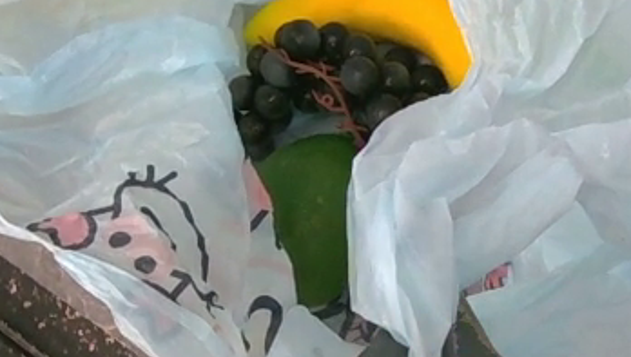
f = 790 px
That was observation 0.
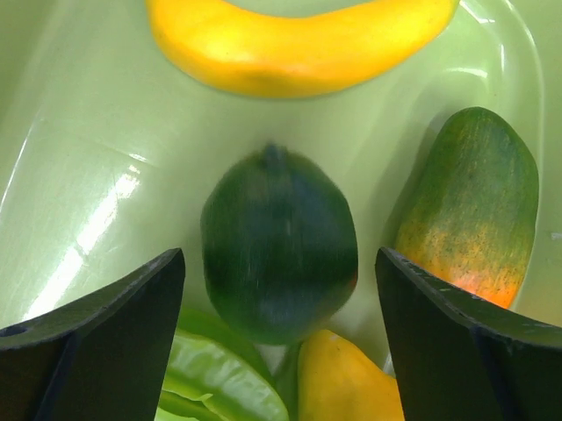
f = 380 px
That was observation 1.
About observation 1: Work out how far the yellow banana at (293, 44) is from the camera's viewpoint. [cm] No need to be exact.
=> 16
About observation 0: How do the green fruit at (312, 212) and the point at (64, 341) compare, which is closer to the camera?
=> green fruit at (312, 212)
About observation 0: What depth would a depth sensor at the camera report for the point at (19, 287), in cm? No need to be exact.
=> 48
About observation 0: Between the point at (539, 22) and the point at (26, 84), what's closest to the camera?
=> point at (539, 22)
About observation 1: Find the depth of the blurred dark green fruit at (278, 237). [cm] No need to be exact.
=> 12
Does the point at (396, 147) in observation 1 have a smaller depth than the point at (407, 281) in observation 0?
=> no
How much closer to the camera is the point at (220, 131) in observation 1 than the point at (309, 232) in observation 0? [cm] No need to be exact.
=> 17
